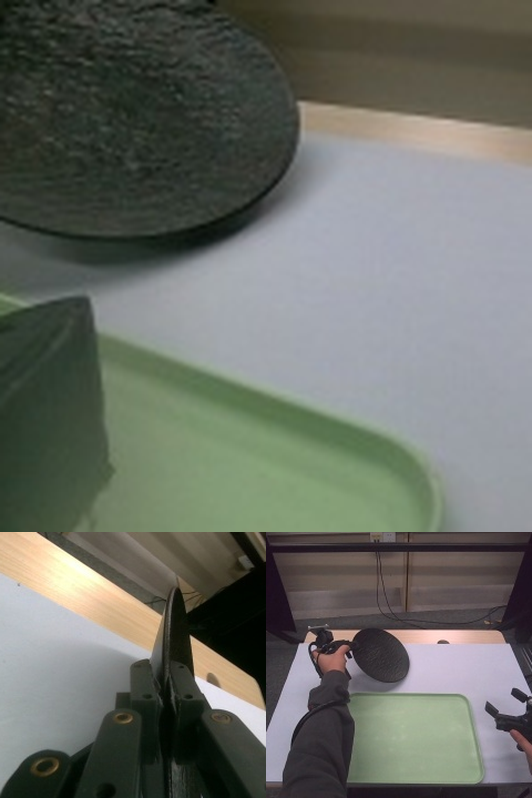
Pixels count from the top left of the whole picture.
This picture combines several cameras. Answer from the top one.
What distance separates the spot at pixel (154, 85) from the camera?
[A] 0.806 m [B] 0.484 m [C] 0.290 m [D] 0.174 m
B
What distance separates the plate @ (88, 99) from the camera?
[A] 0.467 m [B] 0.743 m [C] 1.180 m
A
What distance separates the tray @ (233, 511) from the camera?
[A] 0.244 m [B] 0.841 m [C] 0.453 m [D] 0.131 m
A
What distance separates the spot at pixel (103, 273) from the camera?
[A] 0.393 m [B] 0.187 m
A
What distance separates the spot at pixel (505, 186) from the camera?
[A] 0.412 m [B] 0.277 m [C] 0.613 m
A
